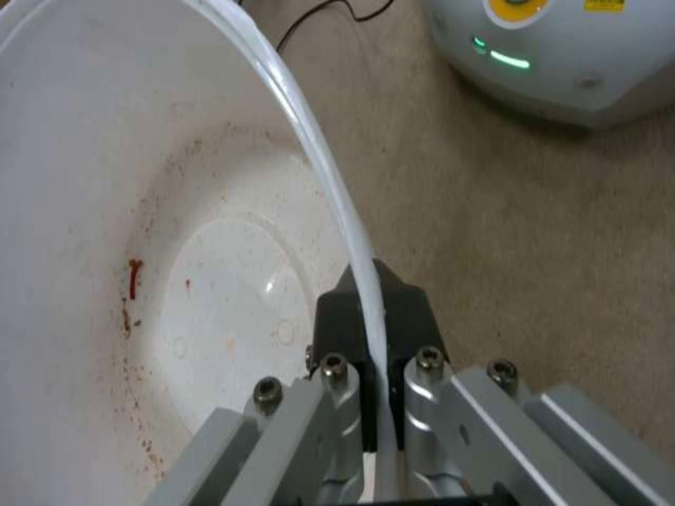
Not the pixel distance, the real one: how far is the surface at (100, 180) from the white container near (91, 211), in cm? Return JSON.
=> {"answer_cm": 1.9}
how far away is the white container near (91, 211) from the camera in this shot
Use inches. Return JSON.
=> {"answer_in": 9.1}
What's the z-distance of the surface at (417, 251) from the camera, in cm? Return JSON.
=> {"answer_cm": 72.9}
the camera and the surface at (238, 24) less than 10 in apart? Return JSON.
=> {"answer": true}
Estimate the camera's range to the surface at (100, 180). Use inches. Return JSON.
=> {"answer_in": 9.0}
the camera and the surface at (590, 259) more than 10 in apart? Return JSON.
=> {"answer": true}
